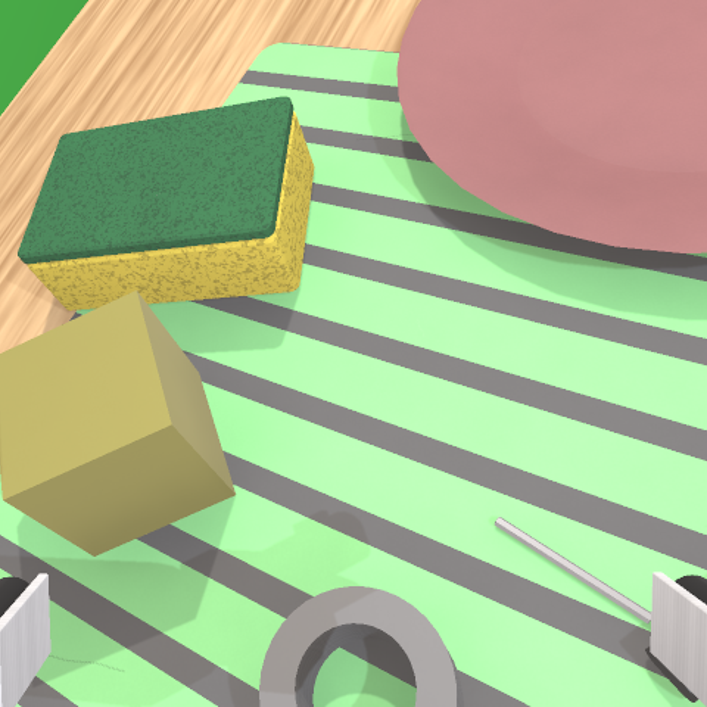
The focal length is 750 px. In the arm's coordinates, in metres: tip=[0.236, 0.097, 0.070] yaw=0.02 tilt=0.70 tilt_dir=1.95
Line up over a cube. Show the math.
Cube: pixel (106, 429)
Spot straight below the gripper: (418, 691)
Offset right in the image ≈ -0.079 m
Offset up in the image ≈ 0.068 m
Image right, in the arm's axes = (cos(yaw), sin(yaw)) = (cos(0.02), sin(0.02)) = (1.000, 0.020)
Image up, in the arm's axes = (-sin(yaw), cos(yaw)) = (-0.020, 1.000)
Move = offset right × image right + offset up × image up = -0.079 × (1.000, 0.020) + 0.068 × (-0.020, 1.000) = (-0.080, 0.066) m
New position = tip + move = (0.236, 0.097) + (-0.080, 0.066) = (0.156, 0.163) m
Distance to move = √((-0.080)² + 0.066²) = 0.104 m
Lined up to begin with (within 0.02 m)? 0.104 ≥ 0.02, so no
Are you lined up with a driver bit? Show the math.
Driver bit: pixel (575, 570)
Spot straight below the gripper: (418, 691)
Offset right in the image ≈ 0.044 m
Offset up in the image ≈ 0.031 m
Image right, in the arm's axes = (cos(yaw), sin(yaw)) = (cos(0.02), sin(0.02)) = (1.000, 0.020)
Image up, in the arm's axes = (-sin(yaw), cos(yaw)) = (-0.020, 1.000)
Move = offset right × image right + offset up × image up = 0.044 × (1.000, 0.020) + 0.031 × (-0.020, 1.000) = (0.043, 0.032) m
New position = tip + move = (0.236, 0.097) + (0.043, 0.032) = (0.279, 0.129) m
Distance to move = √(0.043² + 0.032²) = 0.054 m
Lined up (within 0.02 m)? 0.054 ≥ 0.02, so no
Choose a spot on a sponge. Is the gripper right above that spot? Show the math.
Sponge: pixel (174, 208)
Spot straight below the gripper: (418, 691)
Offset right in the image ≈ -0.072 m
Offset up in the image ≈ 0.166 m
Image right, in the arm's axes = (cos(yaw), sin(yaw)) = (cos(0.02), sin(0.02)) = (1.000, 0.020)
Image up, in the arm's axes = (-sin(yaw), cos(yaw)) = (-0.020, 1.000)
Move = offset right × image right + offset up × image up = -0.072 × (1.000, 0.020) + 0.166 × (-0.020, 1.000) = (-0.075, 0.165) m
New position = tip + move = (0.236, 0.097) + (-0.075, 0.165) = (0.161, 0.262) m
Distance to move = √((-0.075)² + 0.165²) = 0.181 m
Lined up (within 0.02 m)? 0.181 ≥ 0.02, so no
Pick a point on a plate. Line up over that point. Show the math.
Plate: pixel (585, 114)
Spot straight below the gripper: (418, 691)
Offset right in the image ≈ 0.082 m
Offset up in the image ≈ 0.205 m
Image right, in the arm's axes = (cos(yaw), sin(yaw)) = (cos(0.02), sin(0.02)) = (1.000, 0.020)
Image up, in the arm's axes = (-sin(yaw), cos(yaw)) = (-0.020, 1.000)
Move = offset right × image right + offset up × image up = 0.082 × (1.000, 0.020) + 0.205 × (-0.020, 1.000) = (0.078, 0.207) m
New position = tip + move = (0.236, 0.097) + (0.078, 0.207) = (0.314, 0.304) m
Distance to move = √(0.078² + 0.207²) = 0.221 m
Lined up to begin with (within 0.02 m)? 0.221 ≥ 0.02, so no
